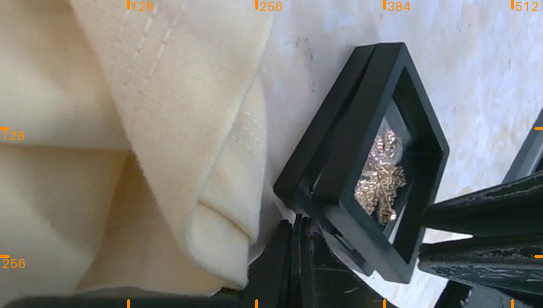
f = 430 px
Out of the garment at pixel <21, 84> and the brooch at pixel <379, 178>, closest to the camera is the garment.
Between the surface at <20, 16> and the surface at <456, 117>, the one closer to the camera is the surface at <20, 16>.
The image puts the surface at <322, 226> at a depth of fifteen centimetres.
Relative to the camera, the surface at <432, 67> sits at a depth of twenty-one centimetres.
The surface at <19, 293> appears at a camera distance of eight centimetres.
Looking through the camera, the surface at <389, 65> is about fifteen centimetres away.
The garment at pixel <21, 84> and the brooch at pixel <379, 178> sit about fourteen centimetres from each other.
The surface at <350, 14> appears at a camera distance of sixteen centimetres.
